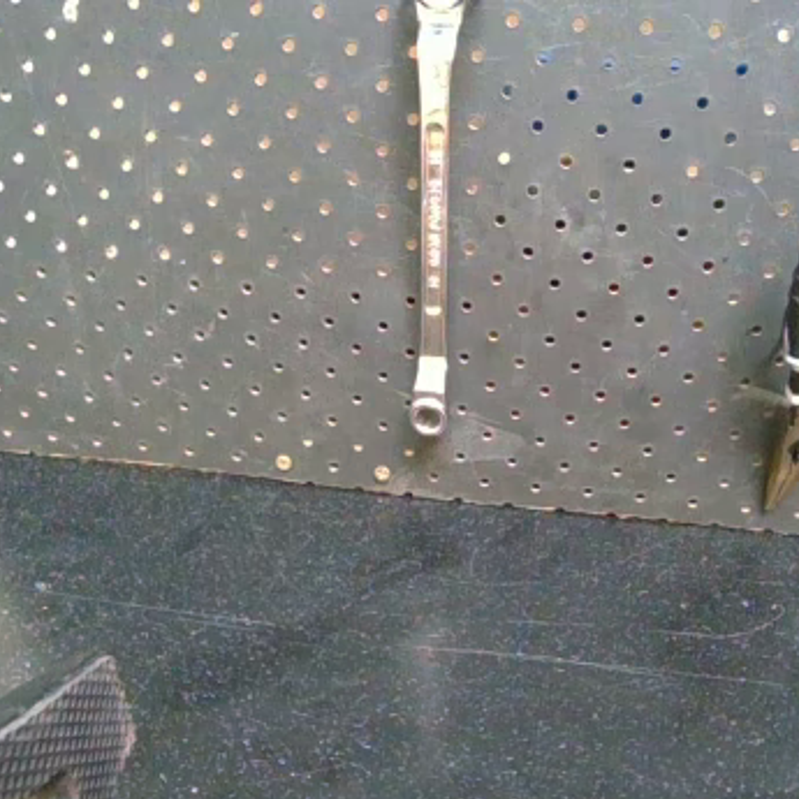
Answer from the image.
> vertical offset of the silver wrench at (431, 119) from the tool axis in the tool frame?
up by 47 millimetres
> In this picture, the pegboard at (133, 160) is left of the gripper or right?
left
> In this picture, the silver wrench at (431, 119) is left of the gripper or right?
left
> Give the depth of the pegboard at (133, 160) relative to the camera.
about 334 millimetres
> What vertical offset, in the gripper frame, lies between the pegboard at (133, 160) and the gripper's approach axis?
up by 28 millimetres
